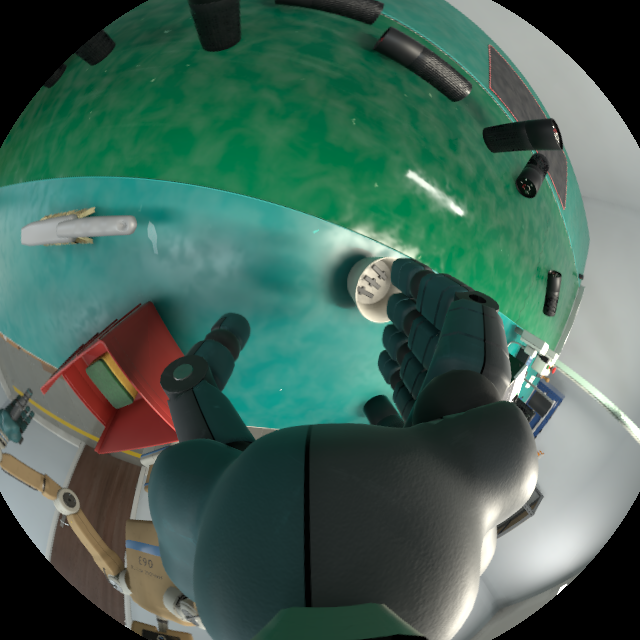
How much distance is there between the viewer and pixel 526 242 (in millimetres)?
373

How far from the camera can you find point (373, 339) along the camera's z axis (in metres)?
0.36

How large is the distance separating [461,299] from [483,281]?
42.0 centimetres

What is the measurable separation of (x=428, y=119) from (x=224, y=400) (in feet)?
1.46

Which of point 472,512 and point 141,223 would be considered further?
point 141,223

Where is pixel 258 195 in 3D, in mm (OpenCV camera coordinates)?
(-75, -152, 230)

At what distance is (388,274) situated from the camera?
0.31m

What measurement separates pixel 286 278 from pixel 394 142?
0.26 metres

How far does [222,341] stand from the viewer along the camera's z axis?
13.7 cm

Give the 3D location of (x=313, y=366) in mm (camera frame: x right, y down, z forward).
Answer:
(-11, 76, 350)

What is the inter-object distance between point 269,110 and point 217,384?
0.31 m

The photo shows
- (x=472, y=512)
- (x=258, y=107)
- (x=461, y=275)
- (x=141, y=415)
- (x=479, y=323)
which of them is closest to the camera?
(x=472, y=512)

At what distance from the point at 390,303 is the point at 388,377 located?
0.211ft

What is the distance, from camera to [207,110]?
15.9 centimetres

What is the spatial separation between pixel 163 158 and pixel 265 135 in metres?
0.14

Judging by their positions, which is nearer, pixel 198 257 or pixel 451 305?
pixel 451 305

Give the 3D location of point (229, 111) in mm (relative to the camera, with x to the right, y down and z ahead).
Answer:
(-114, -263, 169)

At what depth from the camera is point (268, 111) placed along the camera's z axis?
0.596 ft

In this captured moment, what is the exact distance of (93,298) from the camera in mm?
208

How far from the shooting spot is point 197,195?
20.8 centimetres

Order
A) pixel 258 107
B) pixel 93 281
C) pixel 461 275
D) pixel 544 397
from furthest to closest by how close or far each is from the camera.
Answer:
pixel 544 397
pixel 461 275
pixel 93 281
pixel 258 107

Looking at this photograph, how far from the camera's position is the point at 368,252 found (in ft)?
0.96
